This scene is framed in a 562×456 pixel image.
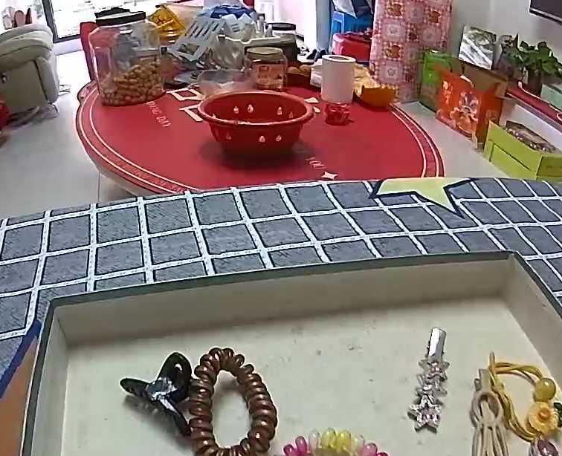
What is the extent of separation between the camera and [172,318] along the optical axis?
23.7 centimetres

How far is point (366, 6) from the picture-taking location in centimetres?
279.0

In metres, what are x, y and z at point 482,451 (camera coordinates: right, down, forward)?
(0.103, 0.099, 0.189)

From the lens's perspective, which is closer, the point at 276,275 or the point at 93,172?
the point at 276,275

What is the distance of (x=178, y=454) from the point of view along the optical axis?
0.592 feet

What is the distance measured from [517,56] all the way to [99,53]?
2.044 meters

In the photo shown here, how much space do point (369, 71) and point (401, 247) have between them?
2363mm

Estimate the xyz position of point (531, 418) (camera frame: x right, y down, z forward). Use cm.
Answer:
(13.8, 8.8, 20.3)

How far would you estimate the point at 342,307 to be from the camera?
26.3cm

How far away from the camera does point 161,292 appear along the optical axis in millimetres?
231

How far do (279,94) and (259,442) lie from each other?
693mm

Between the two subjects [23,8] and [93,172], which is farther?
[23,8]

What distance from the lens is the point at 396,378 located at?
226mm

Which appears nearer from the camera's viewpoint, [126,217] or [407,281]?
[407,281]

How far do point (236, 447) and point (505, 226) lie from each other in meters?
0.313

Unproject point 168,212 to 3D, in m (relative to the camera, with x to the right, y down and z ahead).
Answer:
(-0.088, -0.013, 0.356)

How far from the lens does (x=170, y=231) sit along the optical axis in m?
0.338

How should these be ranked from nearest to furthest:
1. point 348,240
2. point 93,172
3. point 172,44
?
point 348,240
point 172,44
point 93,172

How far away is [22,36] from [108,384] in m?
2.624

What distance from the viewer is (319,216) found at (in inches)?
14.25

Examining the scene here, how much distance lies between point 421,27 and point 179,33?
157.9 centimetres

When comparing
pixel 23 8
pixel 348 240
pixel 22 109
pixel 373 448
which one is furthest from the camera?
pixel 23 8

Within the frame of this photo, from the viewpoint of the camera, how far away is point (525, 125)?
1.937 metres
